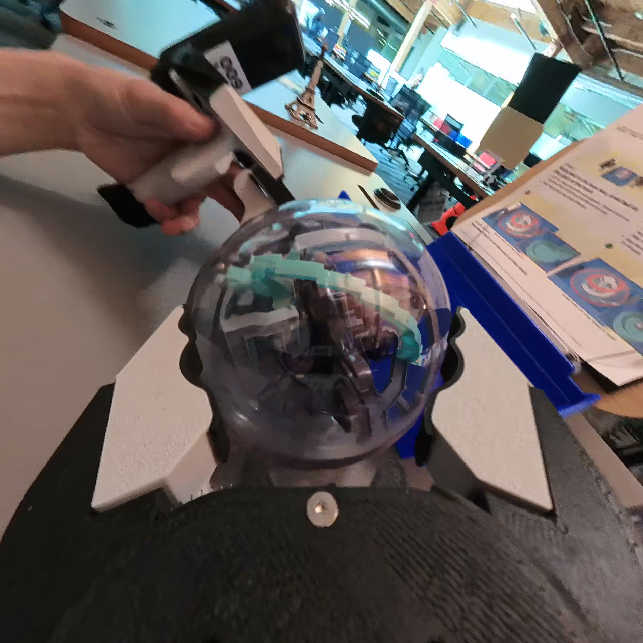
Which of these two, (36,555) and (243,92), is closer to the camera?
(36,555)

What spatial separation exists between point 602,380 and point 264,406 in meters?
0.369

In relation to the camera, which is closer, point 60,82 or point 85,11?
point 60,82

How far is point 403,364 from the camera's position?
0.418 feet

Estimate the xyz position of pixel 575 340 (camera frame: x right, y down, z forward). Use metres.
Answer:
(0.289, 0.021, 0.306)

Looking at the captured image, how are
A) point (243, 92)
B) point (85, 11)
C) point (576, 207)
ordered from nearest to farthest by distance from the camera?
point (243, 92) < point (576, 207) < point (85, 11)

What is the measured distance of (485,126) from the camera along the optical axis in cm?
458.3

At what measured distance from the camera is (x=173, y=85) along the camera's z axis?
19.8cm

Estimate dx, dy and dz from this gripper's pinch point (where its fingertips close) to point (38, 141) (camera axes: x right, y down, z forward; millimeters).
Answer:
(-201, -113, 39)

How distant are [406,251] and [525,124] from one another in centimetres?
206.5

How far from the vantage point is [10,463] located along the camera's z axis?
0.133m

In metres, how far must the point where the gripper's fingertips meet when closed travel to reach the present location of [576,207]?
0.420

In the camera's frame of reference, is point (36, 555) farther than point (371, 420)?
No

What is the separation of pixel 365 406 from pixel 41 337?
0.674 feet

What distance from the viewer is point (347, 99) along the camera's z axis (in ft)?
11.219

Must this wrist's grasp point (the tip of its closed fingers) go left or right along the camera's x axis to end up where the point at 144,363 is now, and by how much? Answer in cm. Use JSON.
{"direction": "left", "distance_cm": 5.7}

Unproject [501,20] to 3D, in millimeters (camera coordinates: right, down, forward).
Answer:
(3117, -5207, 4663)

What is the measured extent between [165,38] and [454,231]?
802 mm

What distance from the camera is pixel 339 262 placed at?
0.409ft

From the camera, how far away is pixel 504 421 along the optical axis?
0.070 metres

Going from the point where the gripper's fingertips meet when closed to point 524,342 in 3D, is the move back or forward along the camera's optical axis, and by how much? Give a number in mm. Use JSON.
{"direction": "forward", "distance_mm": 176}

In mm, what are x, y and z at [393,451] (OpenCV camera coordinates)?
(65, 117, 243)

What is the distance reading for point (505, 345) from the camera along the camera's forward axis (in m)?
0.344

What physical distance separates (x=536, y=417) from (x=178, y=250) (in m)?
0.299

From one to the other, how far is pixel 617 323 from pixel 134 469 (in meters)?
0.442

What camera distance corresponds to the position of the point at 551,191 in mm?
383

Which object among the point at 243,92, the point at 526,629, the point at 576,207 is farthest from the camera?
the point at 576,207
